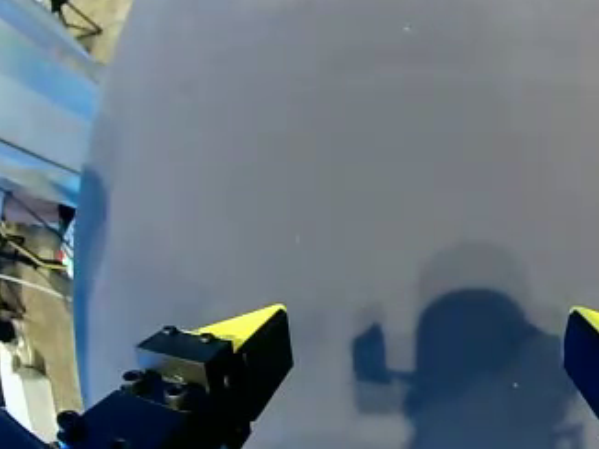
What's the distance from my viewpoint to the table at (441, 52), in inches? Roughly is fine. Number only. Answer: 9
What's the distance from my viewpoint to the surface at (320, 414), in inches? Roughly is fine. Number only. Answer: 10
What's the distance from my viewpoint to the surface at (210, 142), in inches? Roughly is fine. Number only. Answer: 12
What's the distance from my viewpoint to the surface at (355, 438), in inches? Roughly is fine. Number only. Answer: 9
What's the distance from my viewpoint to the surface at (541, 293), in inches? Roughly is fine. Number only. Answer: 8
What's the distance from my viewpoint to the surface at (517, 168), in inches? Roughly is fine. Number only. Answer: 8
